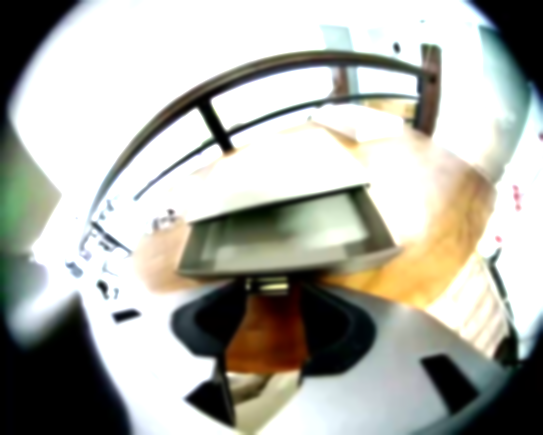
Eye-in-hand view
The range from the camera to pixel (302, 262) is 4.8 inches.
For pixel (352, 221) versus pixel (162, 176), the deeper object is pixel (162, 176).
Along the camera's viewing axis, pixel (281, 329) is 4.0 inches out.
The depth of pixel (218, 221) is 8.0 inches.
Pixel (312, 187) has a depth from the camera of 5.2 inches.
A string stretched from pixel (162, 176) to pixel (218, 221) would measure 25.7 inches.
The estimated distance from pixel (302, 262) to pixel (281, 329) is 2.8 inches.
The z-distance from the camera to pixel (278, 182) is 6.3 inches.
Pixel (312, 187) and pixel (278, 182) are 1.9 inches apart.
